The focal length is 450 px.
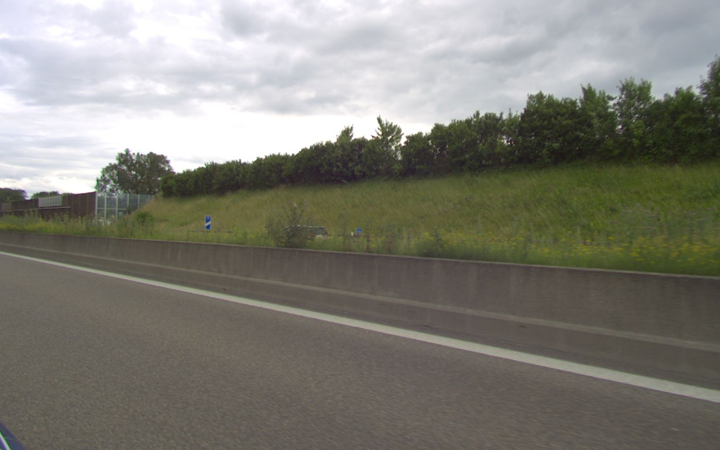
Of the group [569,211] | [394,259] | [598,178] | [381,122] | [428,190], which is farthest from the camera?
[381,122]

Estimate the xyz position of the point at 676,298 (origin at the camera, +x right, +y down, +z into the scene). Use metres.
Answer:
(3.06, 0.69, 4.41)

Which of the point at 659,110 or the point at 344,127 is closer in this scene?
the point at 659,110

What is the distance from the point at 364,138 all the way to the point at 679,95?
34.0 m

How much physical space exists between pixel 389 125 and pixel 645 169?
28266mm

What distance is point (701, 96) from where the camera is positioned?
33.4 metres

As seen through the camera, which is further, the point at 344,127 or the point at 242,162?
the point at 242,162

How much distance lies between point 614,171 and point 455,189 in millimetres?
13130

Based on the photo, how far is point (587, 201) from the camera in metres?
32.0

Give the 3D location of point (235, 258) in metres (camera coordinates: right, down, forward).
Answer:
(-2.54, 0.66, 9.29)

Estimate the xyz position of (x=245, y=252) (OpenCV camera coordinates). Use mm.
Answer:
(-2279, 533, 9099)

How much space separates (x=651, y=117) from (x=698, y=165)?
532 centimetres

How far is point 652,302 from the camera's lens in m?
4.56

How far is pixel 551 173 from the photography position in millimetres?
38500

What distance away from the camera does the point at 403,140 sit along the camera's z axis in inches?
1928

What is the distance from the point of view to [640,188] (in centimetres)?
3129

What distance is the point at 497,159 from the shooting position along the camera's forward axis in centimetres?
4317

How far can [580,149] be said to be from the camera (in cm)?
3997

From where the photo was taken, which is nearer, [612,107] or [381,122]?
[612,107]

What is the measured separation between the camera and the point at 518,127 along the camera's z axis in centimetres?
4173

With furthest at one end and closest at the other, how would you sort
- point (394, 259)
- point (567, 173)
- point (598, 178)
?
point (567, 173) > point (598, 178) > point (394, 259)

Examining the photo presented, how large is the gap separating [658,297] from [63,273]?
13.8m

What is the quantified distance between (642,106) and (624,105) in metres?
1.32
